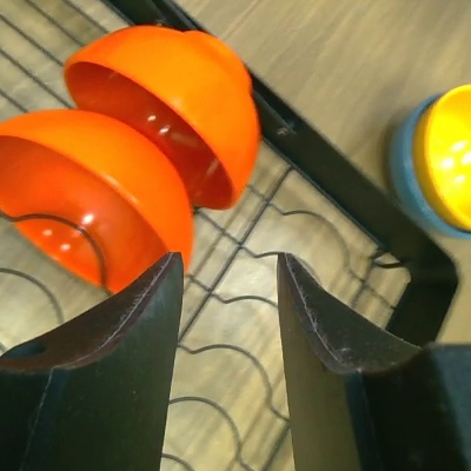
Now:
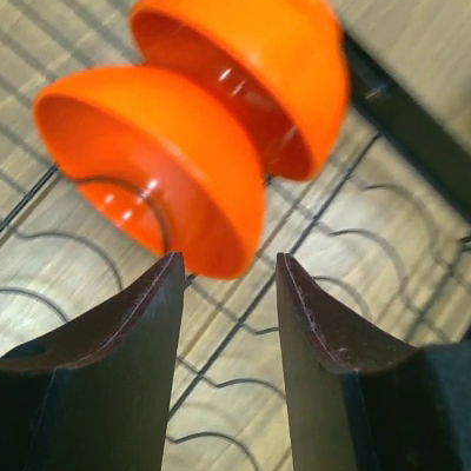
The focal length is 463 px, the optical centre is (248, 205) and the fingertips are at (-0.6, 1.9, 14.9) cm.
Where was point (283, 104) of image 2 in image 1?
[205, 141]
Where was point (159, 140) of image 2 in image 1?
[99, 174]
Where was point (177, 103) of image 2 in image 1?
[112, 141]
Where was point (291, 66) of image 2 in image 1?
[211, 109]
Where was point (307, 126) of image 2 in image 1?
[228, 160]
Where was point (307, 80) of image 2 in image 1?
[226, 121]
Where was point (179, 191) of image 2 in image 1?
[115, 223]
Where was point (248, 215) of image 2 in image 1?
[182, 241]
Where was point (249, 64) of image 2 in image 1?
[174, 107]
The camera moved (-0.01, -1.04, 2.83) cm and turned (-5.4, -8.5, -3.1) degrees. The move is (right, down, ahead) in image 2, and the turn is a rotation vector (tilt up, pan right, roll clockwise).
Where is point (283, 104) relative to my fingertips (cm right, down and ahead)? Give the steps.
In image 1: (205, 141)
Lens distortion: small, but the parallax is too slight for a reliable depth
Estimated depth ~ 17.4 cm
Right of the camera = (x - centre x) * depth / focal length = (283 - 248) * 17.4 / 463 = 1.3 cm
Down from the camera = (y - centre y) * depth / focal length = (104 - 205) * 17.4 / 463 = -3.8 cm
From the fingertips = (right, down, depth) - fingertips = (1.3, -3.8, 17.4) - (-0.6, 1.9, 14.9) = (1.9, -5.7, 2.5) cm
If I closed now, would that point be between the fingertips? no
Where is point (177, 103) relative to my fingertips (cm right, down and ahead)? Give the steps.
In image 1: (112, 141)
Lens distortion: small
With the camera's turn undone = (112, 141) rotated by (5.4, 8.5, 3.1) degrees = (187, 93)
Shift in x = 187 - 177 = 10 px
Pixels from centre = 187 - 248 = -61 px
Depth = (focal length * move right - pixels from centre * move ahead) / shift = (463 * (-0.01) - (-61) * 2.83) / 10 = (-4.63 - (-172.63)) / 10 = 168 / 10 = 16.8 cm
Right of the camera = (x - centre x) * depth / focal length = (177 - 248) * 16.8 / 463 = -2.6 cm
Down from the camera = (y - centre y) * depth / focal length = (103 - 205) * 16.8 / 463 = -3.7 cm
From the fingertips = (right, down, depth) - fingertips = (-2.6, -3.7, 16.8) - (-0.6, 1.9, 14.9) = (-2.0, -5.6, 1.9) cm
If I closed now, would that point be between the fingertips? no
